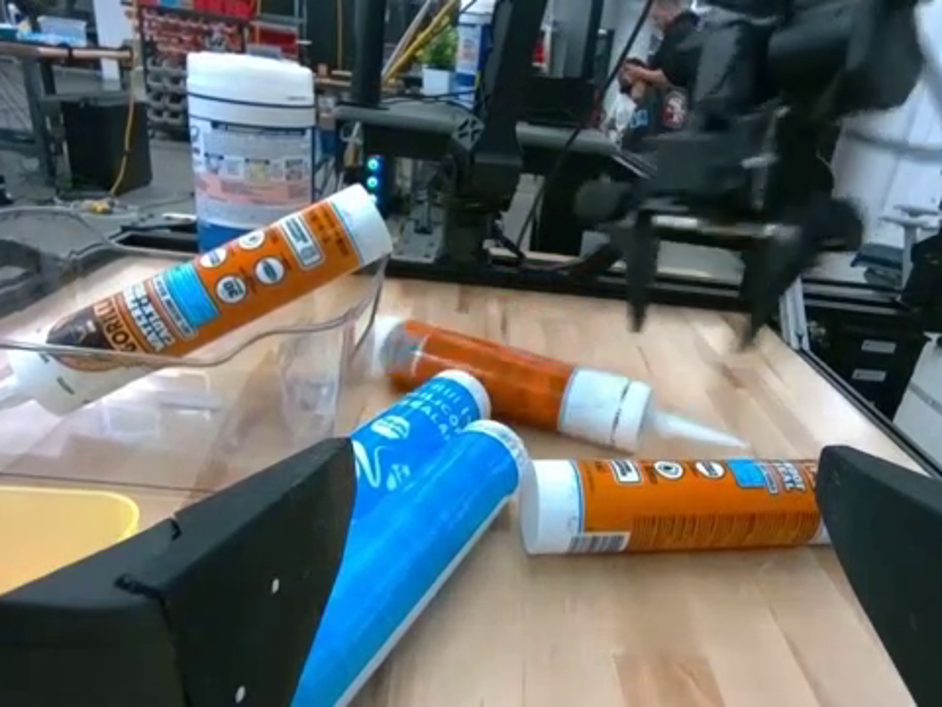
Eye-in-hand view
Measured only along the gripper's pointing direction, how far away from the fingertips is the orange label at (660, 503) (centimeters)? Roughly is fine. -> 18 cm.
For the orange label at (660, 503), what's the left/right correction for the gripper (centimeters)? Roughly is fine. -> 5 cm to the right.
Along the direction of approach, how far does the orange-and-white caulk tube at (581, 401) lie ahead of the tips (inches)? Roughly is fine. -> 12 in.
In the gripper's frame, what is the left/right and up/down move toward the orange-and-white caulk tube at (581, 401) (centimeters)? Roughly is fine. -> 2 cm to the right, then 12 cm down.
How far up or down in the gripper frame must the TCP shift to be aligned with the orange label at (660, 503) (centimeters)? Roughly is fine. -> 12 cm down.
